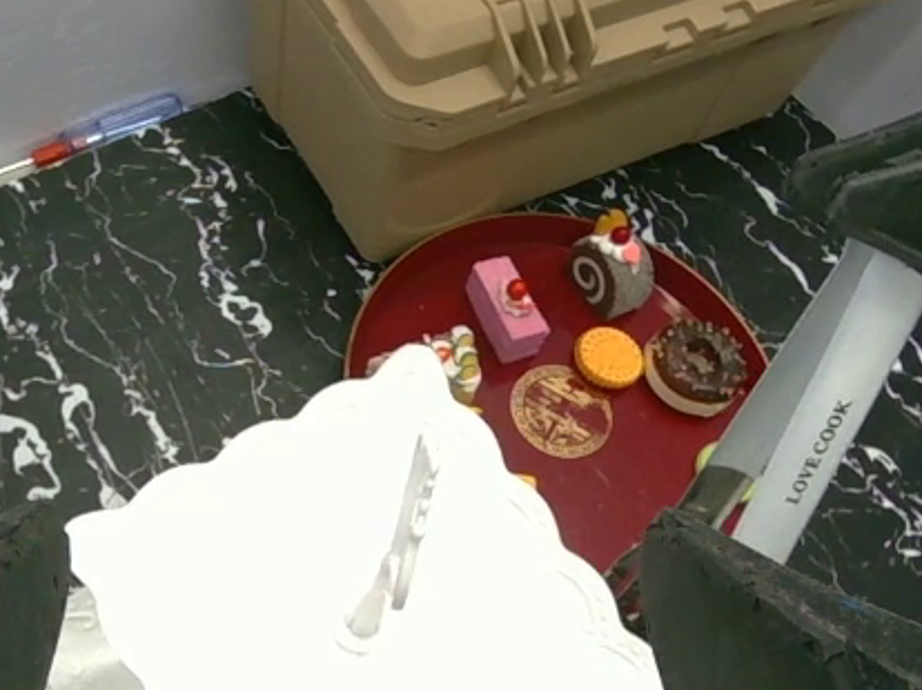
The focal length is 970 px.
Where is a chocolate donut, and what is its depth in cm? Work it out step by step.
Position in the image: (693, 355)
Endpoints: (663, 400), (729, 333)
Size in pixels = sqrt((729 - 663)**2 + (400 - 333)**2) = 94 px
Actual size ~ 6.8 cm
Depth = focal length * actual size / size in pixels = 970 * 6.8 / 94 = 70.2 cm
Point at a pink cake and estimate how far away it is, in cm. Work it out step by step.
Position in the image: (511, 317)
Endpoints: (481, 264), (529, 354)
Size in pixels = sqrt((529 - 481)**2 + (354 - 264)**2) = 102 px
Actual size ~ 7.0 cm
Depth = focal length * actual size / size in pixels = 970 * 7.0 / 102 = 66.6 cm
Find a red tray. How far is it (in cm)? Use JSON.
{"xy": [609, 448], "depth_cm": 64.8}
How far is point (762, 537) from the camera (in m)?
0.319
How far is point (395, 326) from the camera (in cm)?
66.5
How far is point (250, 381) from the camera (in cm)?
63.9
